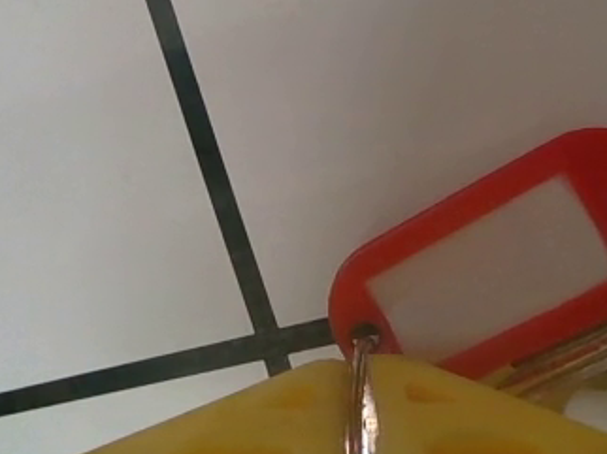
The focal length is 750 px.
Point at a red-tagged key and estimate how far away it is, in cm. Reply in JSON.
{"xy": [562, 240], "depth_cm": 9.5}
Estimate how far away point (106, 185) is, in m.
0.12
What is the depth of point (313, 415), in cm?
7.4
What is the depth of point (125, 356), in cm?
11.8
